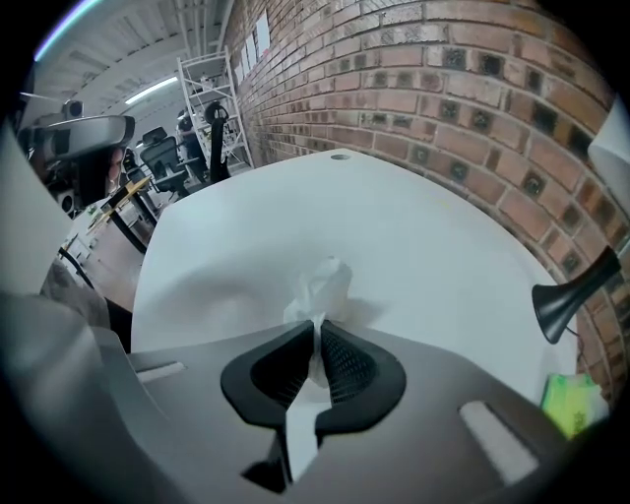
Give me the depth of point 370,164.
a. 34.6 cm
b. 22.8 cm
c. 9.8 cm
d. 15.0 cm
a
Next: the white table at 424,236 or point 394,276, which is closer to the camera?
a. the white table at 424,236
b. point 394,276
b
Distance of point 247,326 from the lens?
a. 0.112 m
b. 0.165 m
a
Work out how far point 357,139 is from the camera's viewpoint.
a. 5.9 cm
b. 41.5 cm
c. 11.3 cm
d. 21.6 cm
b
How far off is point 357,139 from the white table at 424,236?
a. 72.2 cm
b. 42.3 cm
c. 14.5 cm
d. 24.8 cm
b
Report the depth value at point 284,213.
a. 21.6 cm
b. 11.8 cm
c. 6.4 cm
a
